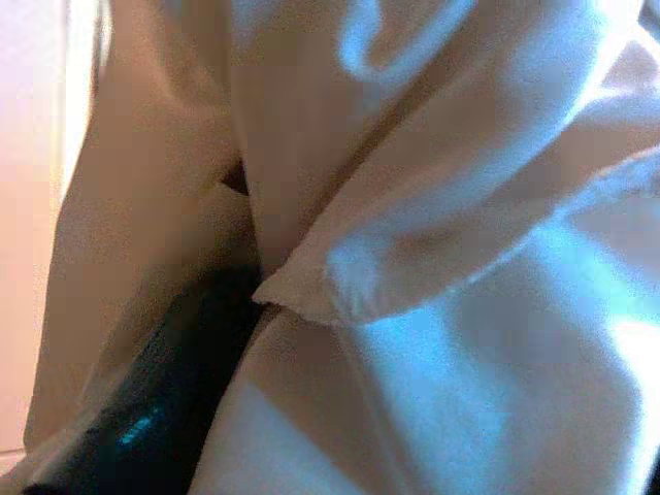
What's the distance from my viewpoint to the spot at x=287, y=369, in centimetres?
6.3 centimetres
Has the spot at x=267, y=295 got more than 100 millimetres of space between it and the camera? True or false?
false
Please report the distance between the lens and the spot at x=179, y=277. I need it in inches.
3.3 inches
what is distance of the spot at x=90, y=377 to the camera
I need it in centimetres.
8.0 centimetres
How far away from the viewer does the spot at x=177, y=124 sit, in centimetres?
9.5 centimetres
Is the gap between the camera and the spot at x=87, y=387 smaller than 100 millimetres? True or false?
true
